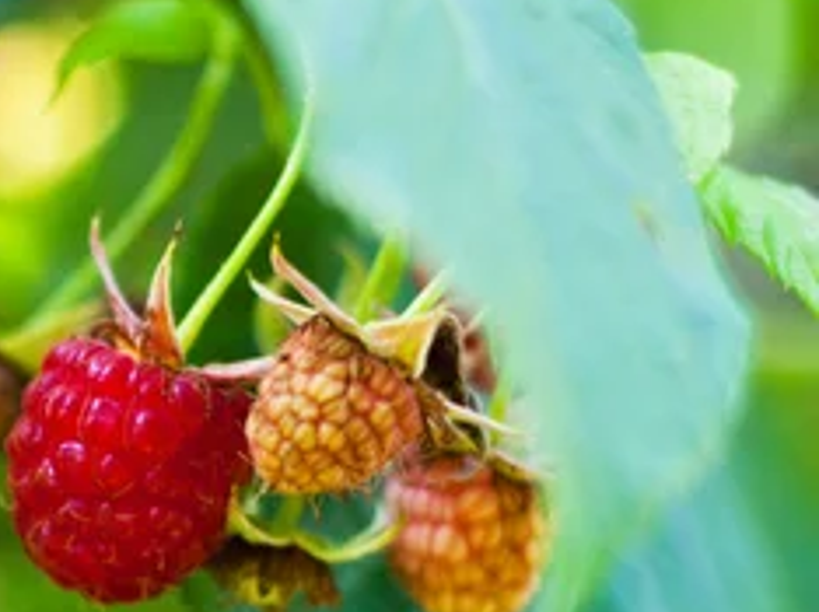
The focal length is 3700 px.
In this image, the depth of the raspberry cluster located at (x=267, y=428) is roughly 26 centimeters.
The nearer to the camera, of point (x=470, y=229) and the red ripe raspberry located at (x=124, y=470), is point (x=470, y=229).
Of point (x=586, y=347) and point (x=197, y=449), the one sitting further away is point (x=197, y=449).
